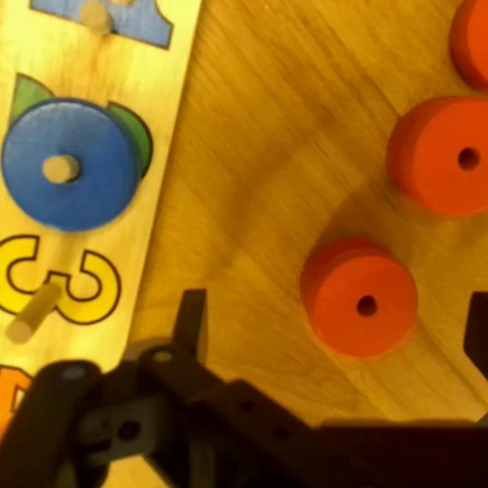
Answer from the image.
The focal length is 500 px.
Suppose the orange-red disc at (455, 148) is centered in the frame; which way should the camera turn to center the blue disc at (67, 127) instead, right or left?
left

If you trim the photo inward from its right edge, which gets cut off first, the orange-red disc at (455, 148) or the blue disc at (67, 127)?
the orange-red disc

